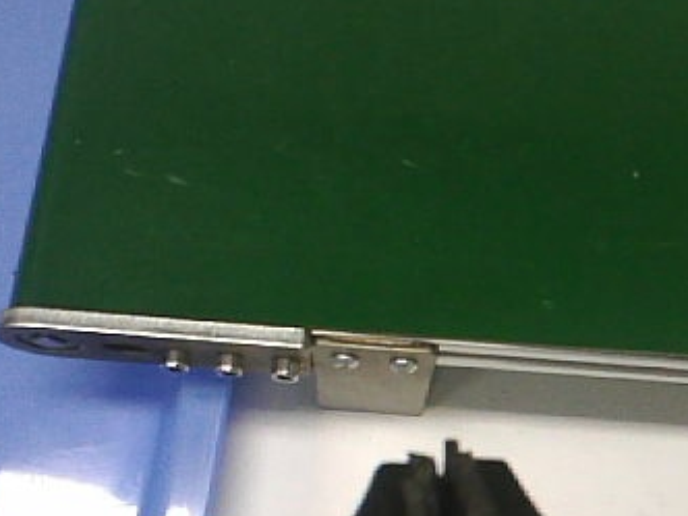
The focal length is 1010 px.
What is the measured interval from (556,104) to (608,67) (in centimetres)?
2.1

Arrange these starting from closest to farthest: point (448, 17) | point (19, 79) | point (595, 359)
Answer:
point (595, 359) → point (448, 17) → point (19, 79)

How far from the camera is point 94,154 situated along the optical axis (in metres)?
0.29

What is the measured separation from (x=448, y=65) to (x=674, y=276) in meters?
0.09

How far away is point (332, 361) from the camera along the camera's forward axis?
27.0cm

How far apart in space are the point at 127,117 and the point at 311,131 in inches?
2.00

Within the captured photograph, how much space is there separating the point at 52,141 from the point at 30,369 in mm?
76

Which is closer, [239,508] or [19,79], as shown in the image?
[239,508]

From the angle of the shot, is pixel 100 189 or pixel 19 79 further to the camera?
pixel 19 79

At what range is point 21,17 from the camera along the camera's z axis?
388 mm

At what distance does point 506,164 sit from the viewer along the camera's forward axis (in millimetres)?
282

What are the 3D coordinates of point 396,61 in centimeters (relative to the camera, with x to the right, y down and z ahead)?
(1.5, -5.7, 29.6)

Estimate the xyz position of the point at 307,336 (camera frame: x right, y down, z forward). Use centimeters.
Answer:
(-0.9, 2.0, 26.2)

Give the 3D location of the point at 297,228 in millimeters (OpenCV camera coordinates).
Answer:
(-12, -8, 275)

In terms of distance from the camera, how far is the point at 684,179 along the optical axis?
0.918ft

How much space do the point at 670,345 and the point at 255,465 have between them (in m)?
0.13

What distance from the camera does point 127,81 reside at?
0.30 metres

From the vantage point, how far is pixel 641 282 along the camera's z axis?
0.27m

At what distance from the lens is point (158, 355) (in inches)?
10.79

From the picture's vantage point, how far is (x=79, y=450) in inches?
12.29

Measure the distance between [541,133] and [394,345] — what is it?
0.08 meters

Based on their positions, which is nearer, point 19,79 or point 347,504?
point 347,504

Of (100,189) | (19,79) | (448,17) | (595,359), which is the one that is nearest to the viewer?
(595,359)
